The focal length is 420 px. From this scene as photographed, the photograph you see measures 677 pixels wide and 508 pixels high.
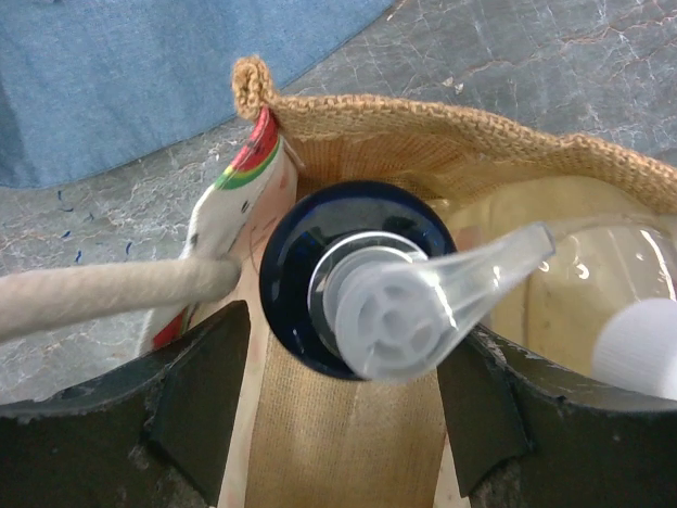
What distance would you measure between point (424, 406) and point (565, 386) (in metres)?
0.189

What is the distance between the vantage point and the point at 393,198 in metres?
0.110

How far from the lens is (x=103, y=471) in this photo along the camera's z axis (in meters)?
0.062

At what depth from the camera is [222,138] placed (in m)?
0.238

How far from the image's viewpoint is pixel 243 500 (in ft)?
0.808

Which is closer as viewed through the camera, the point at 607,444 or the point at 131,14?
the point at 607,444

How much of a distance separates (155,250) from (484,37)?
0.226 metres

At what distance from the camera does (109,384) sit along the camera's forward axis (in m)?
0.080

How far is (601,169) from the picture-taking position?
0.332 feet

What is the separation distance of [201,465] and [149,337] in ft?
0.108

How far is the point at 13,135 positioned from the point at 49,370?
0.425 feet

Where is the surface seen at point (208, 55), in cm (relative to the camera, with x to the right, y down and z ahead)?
(-6.7, -10.2, 21.7)

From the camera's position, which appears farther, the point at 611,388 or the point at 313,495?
the point at 313,495

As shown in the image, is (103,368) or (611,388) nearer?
(611,388)

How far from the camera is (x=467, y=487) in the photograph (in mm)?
106

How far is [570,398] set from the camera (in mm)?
66

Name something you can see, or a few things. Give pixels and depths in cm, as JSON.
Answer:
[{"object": "pump bottle", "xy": [355, 278], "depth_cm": 7.6}]

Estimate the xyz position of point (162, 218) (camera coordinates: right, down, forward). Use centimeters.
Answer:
(-9.9, -2.0, 24.0)
